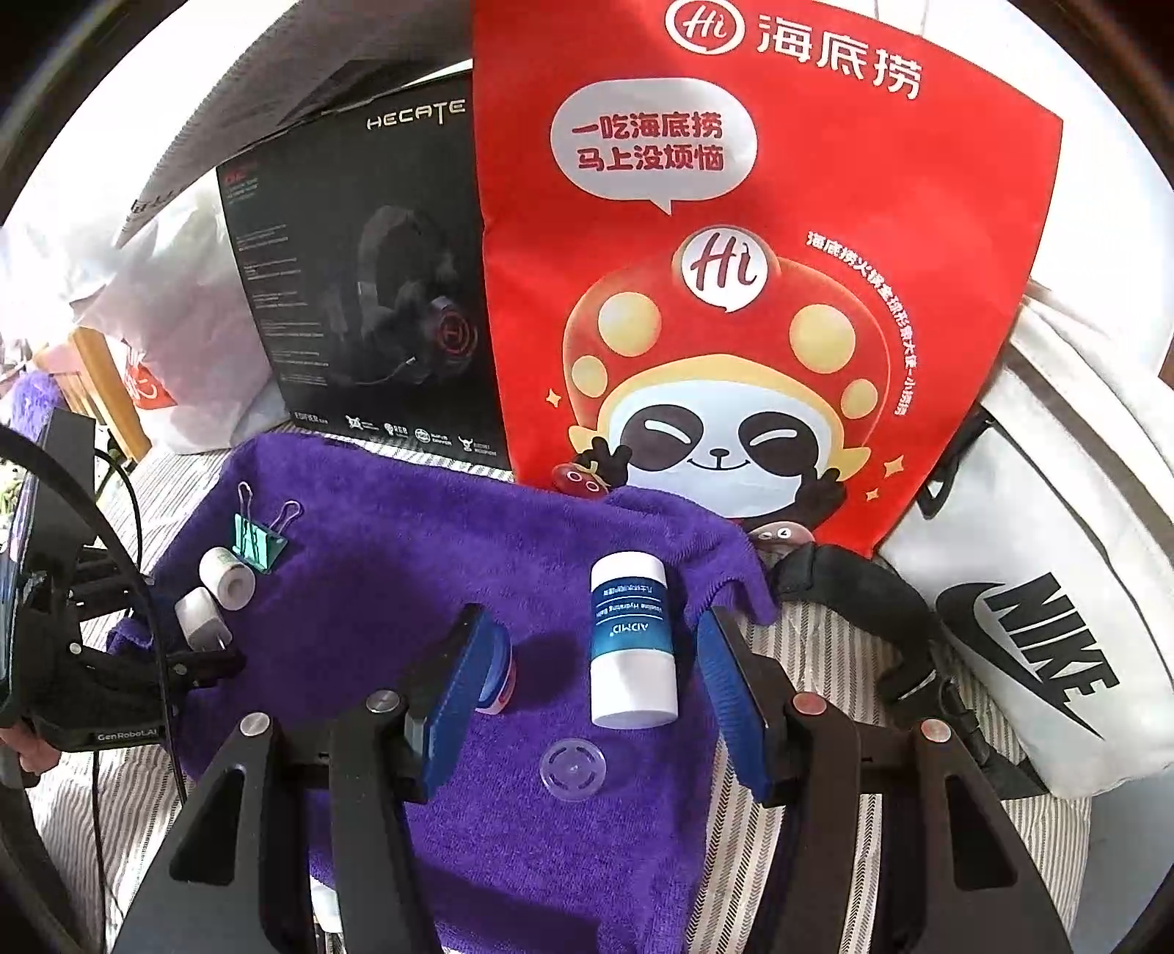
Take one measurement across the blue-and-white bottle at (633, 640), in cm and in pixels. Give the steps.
Actual size ≈ 3.4 cm
Edges: (591, 642), (672, 639)
Apparent size = sqrt((672 - 591)^2 + (642 - 639)^2) = 81 px
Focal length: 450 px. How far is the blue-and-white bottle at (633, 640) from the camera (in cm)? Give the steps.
Distance from the camera = focal length * actual size / apparent size = 450 * 3.4 / 81 = 18.9 cm
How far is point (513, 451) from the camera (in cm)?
25.2
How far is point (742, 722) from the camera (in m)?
0.08
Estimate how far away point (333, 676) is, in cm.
18.8
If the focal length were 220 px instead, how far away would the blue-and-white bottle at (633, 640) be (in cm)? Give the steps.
Distance from the camera = focal length * actual size / apparent size = 220 * 3.4 / 81 = 9.2 cm
